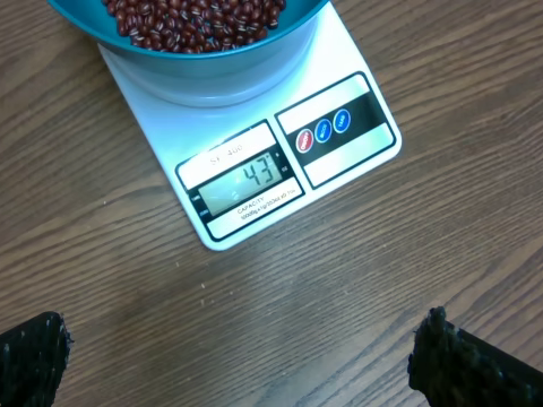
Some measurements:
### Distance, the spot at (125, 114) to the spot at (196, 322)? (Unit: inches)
6 inches or so.

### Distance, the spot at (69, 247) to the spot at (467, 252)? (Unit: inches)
11 inches or so.

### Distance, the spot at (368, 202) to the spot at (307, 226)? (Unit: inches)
2 inches or so.

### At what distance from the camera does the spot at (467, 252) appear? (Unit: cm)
Depth: 27 centimetres.

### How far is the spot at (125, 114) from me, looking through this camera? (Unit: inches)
10 inches from the camera.

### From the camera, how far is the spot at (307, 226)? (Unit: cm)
Maybe 26 centimetres.

